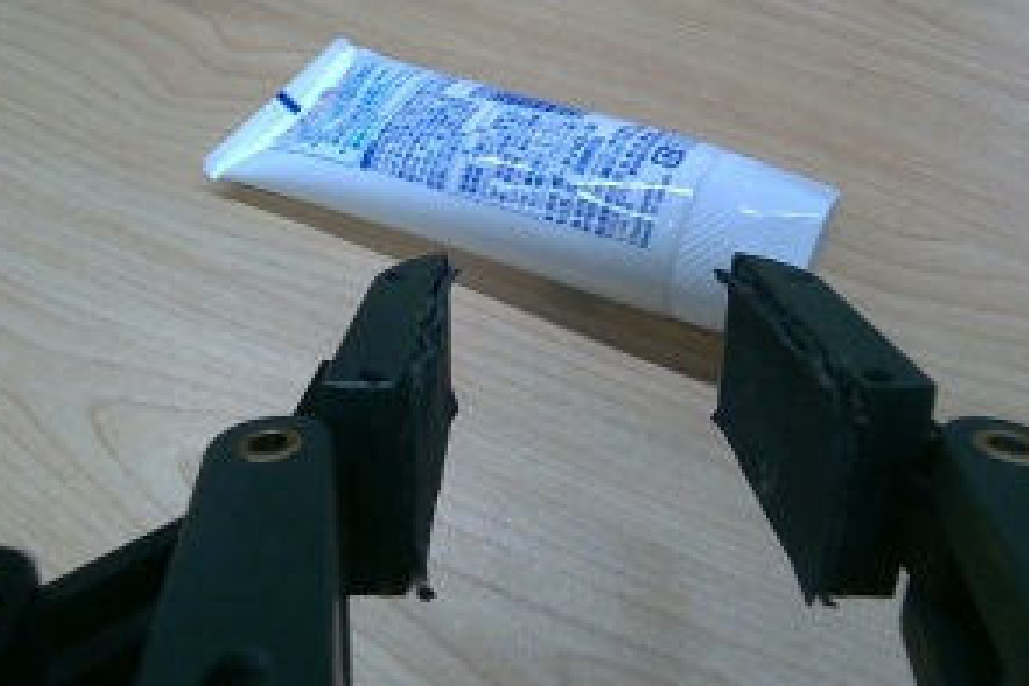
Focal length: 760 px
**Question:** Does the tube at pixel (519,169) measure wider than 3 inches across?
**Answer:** no

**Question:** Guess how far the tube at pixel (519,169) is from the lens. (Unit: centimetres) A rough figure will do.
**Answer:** 17 centimetres

